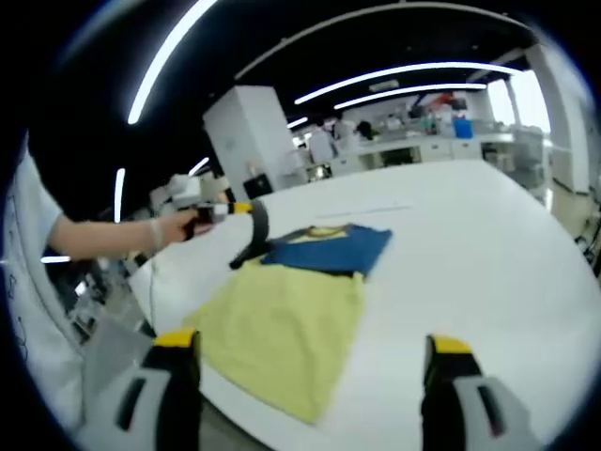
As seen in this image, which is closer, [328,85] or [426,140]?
[426,140]

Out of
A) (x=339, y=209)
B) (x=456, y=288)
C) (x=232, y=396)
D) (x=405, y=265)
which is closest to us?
(x=232, y=396)

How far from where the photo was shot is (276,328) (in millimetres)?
279

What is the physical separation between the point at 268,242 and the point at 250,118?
2.770m

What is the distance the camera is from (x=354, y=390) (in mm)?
160

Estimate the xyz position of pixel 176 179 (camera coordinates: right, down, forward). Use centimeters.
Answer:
(-28.8, -13.4, 34.1)

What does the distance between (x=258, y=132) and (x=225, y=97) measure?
36.12 inches

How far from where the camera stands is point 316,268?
0.380 metres

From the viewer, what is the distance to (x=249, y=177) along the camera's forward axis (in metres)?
2.979

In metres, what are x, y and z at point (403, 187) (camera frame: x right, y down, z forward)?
(0.343, -0.198, 0.639)

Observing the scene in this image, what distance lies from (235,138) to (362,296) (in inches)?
128.04

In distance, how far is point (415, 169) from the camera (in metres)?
0.815

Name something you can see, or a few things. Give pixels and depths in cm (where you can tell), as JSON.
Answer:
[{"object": "blue band", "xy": [329, 249]}, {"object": "white counter", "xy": [470, 254], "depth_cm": 25.4}]

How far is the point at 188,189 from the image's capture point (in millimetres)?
364

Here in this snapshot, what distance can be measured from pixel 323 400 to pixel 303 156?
9.693 ft

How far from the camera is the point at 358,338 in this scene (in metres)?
0.220

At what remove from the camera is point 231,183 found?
3.231 metres

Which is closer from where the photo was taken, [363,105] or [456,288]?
[456,288]
